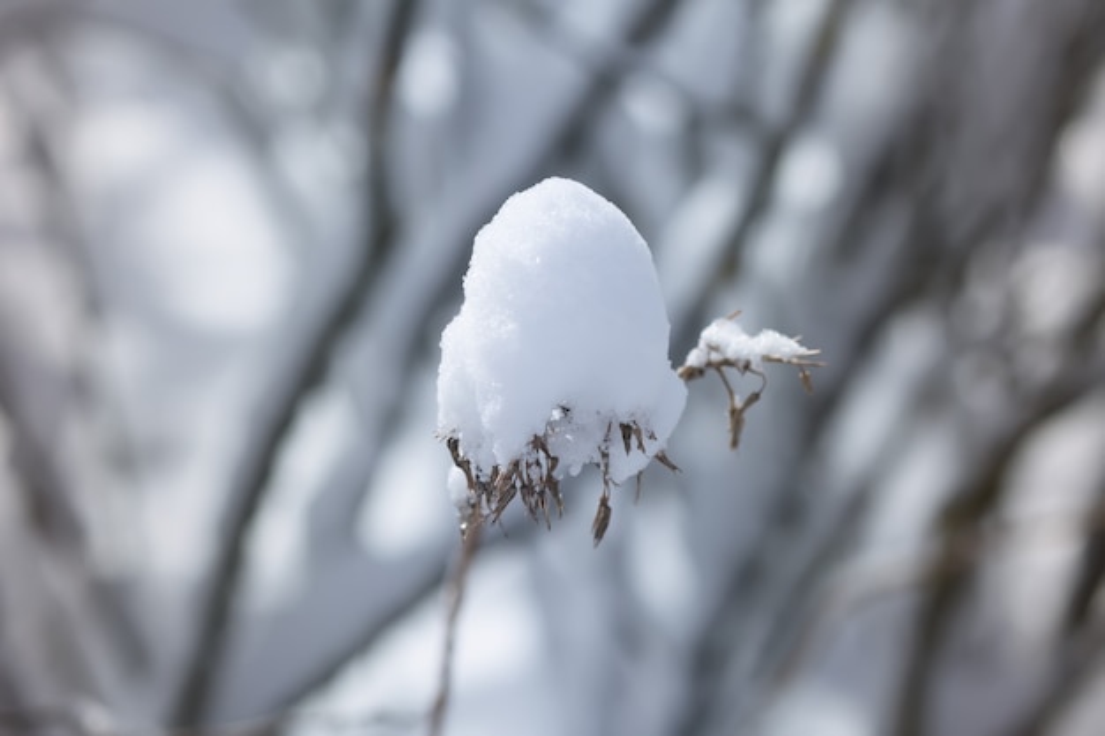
Q: Give me the depth of the small snow clump on twig seen at (555, 355). In mm, please. Leave out the unit.
A: 279
Q: If you stretched a string from the small snow clump on twig seen at (555, 355) straight to point (541, 209), how long would it be, in mm? Leave out the unit.
A: 30
Q: what is distance of point (541, 209) to the camera
In mm, please. Leave out the unit.
A: 289
Q: Can you tell how far point (511, 274) is from the camera, in mm? Leave out the unit.
A: 288
Q: Point (629, 360) is how far from point (585, 247), in mm? Leave out the unit.
A: 23
Q: Is the camera more than 500 mm away from point (585, 247)?
A: No
Q: Is point (629, 360) nearer than 200 mm to the camera or not?
A: No
